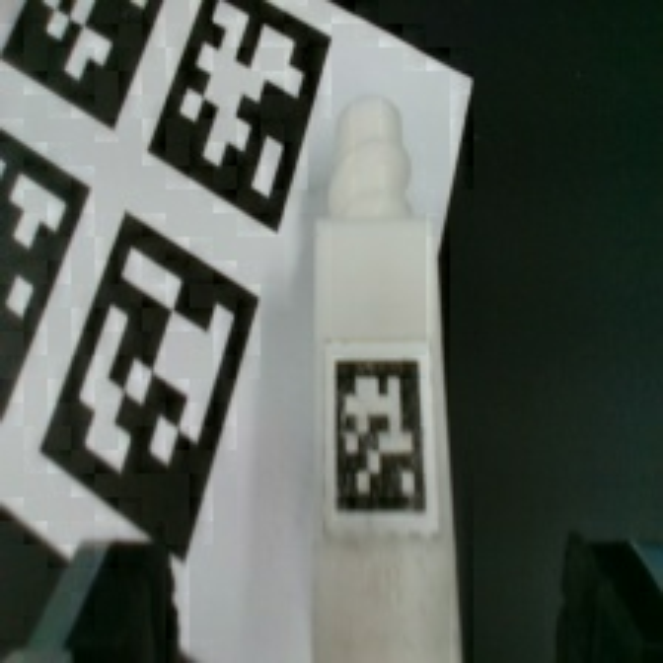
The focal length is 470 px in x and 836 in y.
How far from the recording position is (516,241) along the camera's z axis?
0.502 feet

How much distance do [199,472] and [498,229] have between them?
0.340 ft

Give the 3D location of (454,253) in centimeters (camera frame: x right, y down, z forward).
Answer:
(3.8, -1.3, 15.2)

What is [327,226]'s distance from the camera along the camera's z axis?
119 millimetres

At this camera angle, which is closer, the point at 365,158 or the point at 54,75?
the point at 365,158

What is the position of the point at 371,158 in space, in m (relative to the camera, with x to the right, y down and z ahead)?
(0.010, -0.026, 0.128)

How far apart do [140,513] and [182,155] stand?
0.068 m

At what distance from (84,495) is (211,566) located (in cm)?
3.9

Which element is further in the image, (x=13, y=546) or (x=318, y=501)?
(x=13, y=546)

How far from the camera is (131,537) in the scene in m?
0.131

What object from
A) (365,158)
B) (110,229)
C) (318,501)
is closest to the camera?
(318,501)

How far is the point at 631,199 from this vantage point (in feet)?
0.514

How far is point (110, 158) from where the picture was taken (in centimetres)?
15.9

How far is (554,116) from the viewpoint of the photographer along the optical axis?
0.164 m

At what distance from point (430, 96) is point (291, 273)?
0.203 feet

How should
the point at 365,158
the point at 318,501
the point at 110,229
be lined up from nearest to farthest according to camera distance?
the point at 318,501
the point at 365,158
the point at 110,229

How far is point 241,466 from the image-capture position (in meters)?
0.136

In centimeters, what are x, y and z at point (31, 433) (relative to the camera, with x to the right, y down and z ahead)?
(-9.0, 1.8, 13.8)

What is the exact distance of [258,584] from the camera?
0.422 feet

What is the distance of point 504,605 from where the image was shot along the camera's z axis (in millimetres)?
128

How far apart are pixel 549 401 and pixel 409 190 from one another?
5.7 cm

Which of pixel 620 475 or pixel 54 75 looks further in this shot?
pixel 54 75

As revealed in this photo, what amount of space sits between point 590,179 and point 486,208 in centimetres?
3.6
